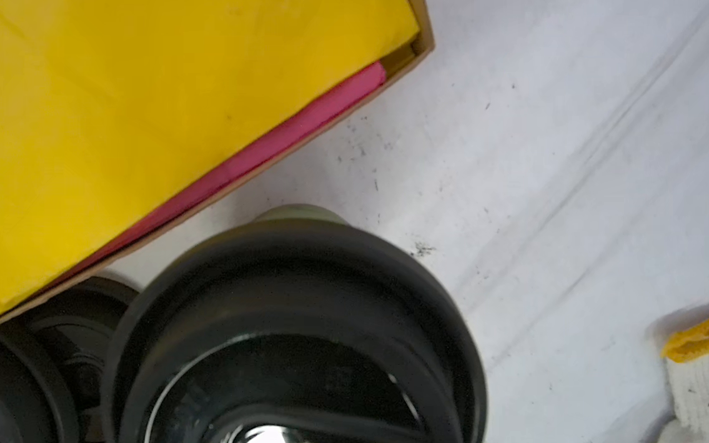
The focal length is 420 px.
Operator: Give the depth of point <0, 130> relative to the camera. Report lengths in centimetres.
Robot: 12.6 centimetres
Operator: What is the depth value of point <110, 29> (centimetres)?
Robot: 12.6 centimetres
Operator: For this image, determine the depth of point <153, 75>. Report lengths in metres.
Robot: 0.131 metres
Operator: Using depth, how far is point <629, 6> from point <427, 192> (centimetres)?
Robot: 10.4 centimetres
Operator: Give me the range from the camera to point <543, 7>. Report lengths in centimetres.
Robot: 19.2 centimetres
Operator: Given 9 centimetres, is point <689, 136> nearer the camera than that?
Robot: No
